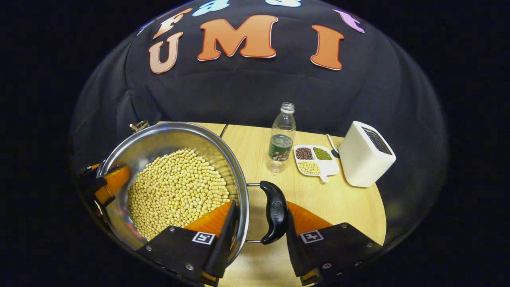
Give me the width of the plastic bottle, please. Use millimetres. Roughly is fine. Approximately 45 mm.
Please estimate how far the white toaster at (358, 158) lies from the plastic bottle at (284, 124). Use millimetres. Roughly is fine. Approximately 240 mm.
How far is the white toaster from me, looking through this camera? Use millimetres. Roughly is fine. Approximately 255 mm.
